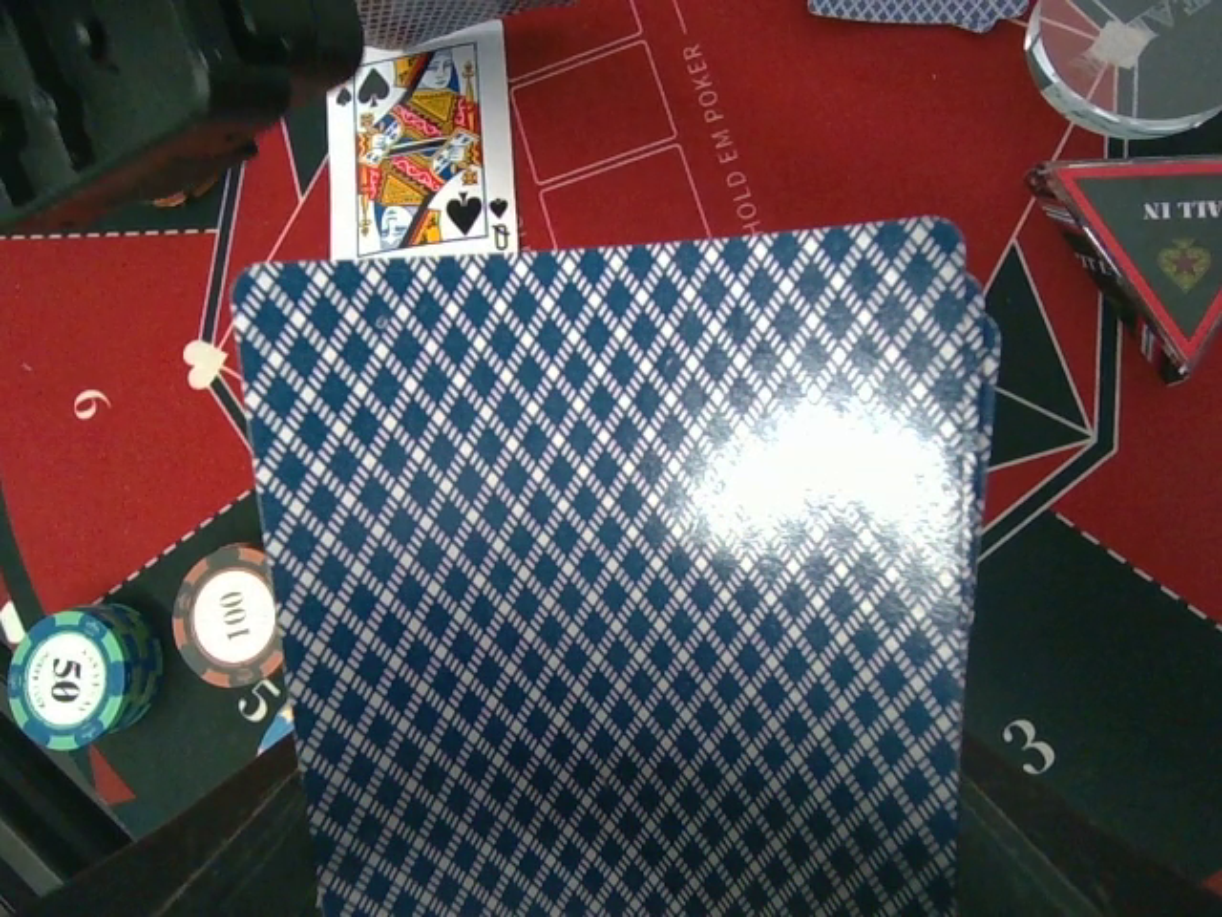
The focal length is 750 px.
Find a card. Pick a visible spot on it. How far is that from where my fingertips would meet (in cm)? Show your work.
Where the fingertips would meet: pixel (624, 721), depth ≈ 9.6 cm
Card: pixel (417, 125), depth ≈ 23.8 cm
Ahead = object depth − fingertip depth = 23.8 − 9.6 = 14.2 cm
Right of the fingertips ≈ -6.2 cm
Down from the fingertips ≈ -14.1 cm
Distance = √(ahead² + right² + down²) = √(14.2² + (-6.2)² + (-14.1)²) = 20.9 cm
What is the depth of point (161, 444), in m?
0.24
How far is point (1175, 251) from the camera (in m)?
0.19
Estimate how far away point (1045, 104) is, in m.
0.21
